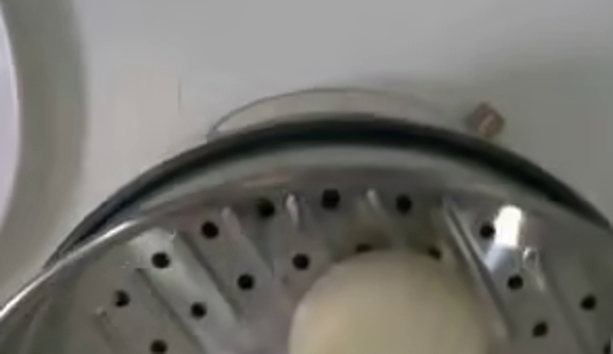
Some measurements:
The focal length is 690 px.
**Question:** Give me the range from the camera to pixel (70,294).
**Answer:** It's about 27 cm away.

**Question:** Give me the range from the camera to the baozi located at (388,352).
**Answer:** It's about 24 cm away.

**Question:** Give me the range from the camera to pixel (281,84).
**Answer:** It's about 40 cm away.

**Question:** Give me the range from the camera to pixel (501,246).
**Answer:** It's about 27 cm away.

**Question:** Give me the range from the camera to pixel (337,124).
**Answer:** It's about 25 cm away.

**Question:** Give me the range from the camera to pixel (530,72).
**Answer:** It's about 39 cm away.

